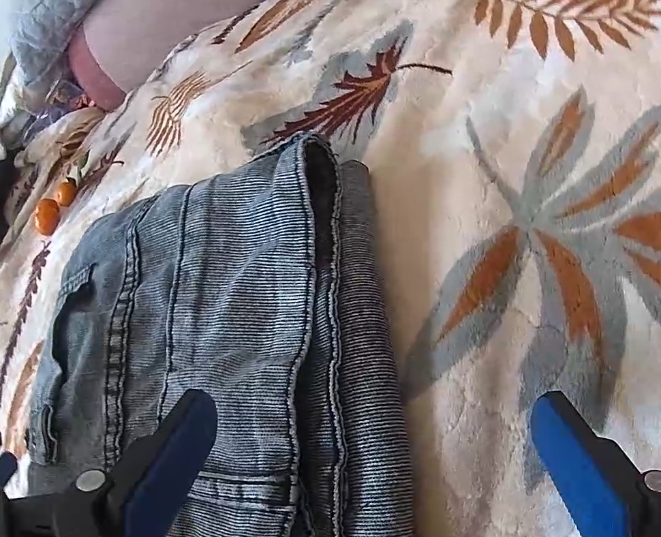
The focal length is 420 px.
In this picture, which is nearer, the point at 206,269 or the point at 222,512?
the point at 222,512

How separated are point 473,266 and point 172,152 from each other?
12.46 inches

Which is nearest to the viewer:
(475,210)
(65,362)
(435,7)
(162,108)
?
(475,210)

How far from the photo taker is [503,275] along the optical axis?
14.8cm

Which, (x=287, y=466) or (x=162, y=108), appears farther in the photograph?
(x=162, y=108)

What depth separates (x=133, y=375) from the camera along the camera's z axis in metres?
0.18

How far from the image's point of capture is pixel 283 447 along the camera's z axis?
13.5 centimetres

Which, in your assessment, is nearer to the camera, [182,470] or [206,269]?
[182,470]

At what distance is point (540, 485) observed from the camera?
11.0cm

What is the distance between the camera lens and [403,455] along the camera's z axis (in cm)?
12.9

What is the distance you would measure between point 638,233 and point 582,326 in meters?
0.04

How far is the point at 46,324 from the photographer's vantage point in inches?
14.35

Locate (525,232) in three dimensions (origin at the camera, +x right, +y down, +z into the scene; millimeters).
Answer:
(76, -15, 153)

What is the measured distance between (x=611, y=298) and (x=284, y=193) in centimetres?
13.2

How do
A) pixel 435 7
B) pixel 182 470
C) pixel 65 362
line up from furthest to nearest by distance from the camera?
1. pixel 435 7
2. pixel 65 362
3. pixel 182 470

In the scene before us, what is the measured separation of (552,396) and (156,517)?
0.329 feet

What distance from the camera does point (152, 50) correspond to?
599 mm

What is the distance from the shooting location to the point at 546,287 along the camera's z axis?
13.8cm

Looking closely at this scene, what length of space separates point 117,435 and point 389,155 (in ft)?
0.63

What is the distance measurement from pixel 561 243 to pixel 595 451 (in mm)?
92

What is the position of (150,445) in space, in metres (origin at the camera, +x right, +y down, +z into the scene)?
(-0.041, 0.039, 0.082)

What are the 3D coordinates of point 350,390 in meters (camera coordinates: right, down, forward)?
(0.007, 0.042, 0.141)

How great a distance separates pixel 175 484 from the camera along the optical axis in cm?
8.1
